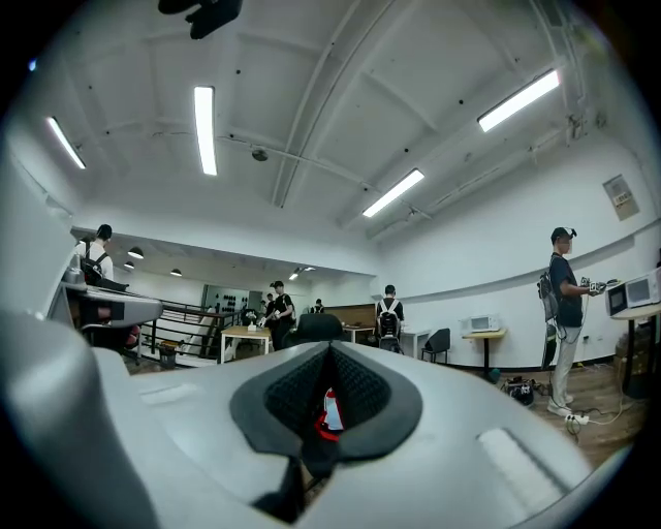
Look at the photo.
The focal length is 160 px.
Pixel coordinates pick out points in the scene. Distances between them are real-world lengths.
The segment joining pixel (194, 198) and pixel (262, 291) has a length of four hundred forty-five centimetres.
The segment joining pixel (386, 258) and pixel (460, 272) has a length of one hundred ninety-three centimetres.
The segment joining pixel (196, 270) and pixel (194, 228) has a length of four hundred twenty-nine centimetres.
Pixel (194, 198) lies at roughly two hundred forty-five centimetres from the camera.
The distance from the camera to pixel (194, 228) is two hundred thirty-nine centimetres.
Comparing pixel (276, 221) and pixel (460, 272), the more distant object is pixel (276, 221).
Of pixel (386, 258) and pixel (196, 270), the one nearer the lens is pixel (386, 258).
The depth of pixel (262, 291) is six hundred fifteen centimetres.
